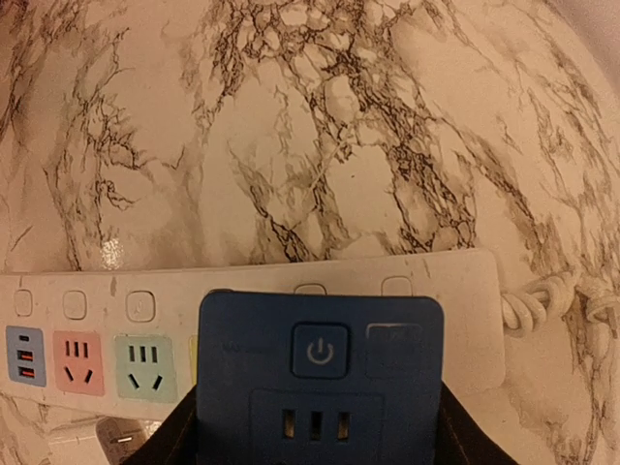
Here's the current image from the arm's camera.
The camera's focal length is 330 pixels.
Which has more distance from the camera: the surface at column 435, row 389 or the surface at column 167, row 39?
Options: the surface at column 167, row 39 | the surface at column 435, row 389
the surface at column 167, row 39

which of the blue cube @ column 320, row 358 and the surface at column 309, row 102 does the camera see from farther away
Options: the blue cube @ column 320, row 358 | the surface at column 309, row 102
the surface at column 309, row 102

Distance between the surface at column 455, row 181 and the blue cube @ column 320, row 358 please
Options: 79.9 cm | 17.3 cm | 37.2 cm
17.3 cm

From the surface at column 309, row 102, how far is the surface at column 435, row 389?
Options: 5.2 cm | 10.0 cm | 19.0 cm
19.0 cm

